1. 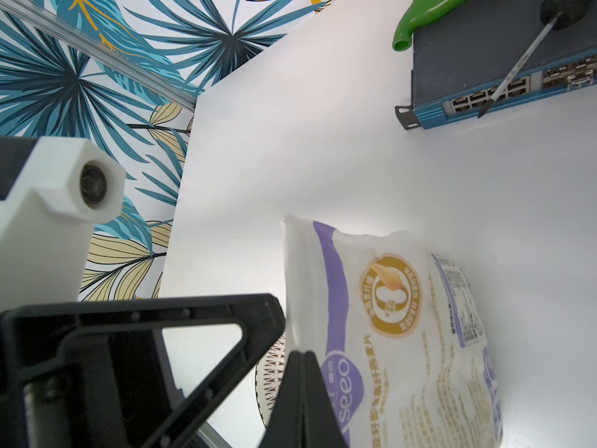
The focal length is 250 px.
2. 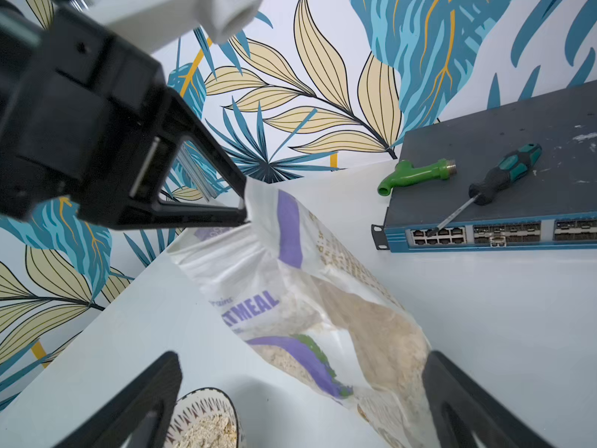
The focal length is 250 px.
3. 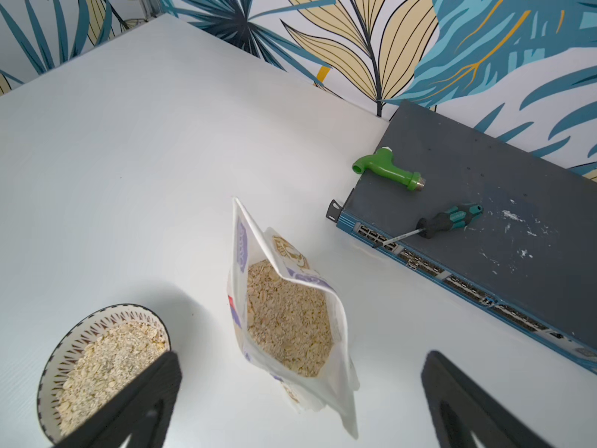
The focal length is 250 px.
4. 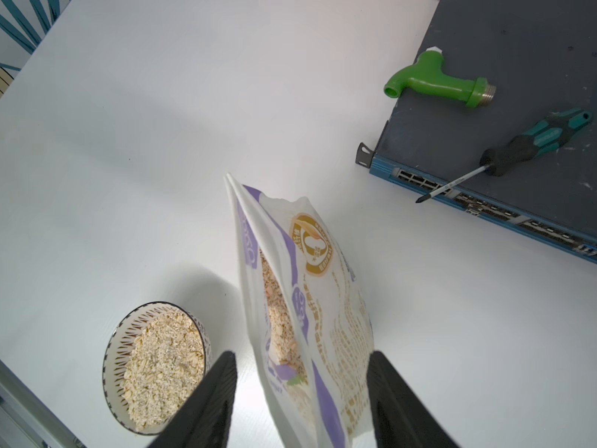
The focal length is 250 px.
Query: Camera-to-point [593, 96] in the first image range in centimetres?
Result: 20.4 cm
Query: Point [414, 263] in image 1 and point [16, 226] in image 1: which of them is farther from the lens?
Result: point [414, 263] in image 1
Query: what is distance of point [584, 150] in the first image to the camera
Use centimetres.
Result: 20.2 cm
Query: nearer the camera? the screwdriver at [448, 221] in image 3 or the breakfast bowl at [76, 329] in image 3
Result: the breakfast bowl
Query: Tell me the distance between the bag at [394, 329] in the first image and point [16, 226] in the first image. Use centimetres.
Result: 17.3 cm
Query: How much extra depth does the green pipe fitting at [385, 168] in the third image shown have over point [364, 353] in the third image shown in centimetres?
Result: 6.1 cm
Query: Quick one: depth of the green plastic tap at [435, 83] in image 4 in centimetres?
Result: 26.6 cm
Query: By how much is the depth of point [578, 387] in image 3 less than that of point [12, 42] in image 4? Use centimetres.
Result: 17.4 cm
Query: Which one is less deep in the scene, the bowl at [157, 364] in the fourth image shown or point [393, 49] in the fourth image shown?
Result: the bowl at [157, 364] in the fourth image shown
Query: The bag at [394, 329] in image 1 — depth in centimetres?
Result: 13.6 cm
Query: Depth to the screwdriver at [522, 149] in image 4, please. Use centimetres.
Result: 23.4 cm
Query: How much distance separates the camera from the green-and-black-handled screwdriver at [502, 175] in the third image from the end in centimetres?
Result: 28.1 cm
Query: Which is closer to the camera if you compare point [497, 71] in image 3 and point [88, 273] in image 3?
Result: point [88, 273] in image 3
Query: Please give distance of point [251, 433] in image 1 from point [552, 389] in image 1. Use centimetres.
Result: 36.4 cm
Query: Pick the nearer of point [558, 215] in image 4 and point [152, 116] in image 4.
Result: point [558, 215] in image 4
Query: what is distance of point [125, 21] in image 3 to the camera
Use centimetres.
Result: 65.4 cm
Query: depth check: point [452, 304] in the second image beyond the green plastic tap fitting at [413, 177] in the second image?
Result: no
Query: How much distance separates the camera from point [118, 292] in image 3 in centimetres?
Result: 33.0 cm
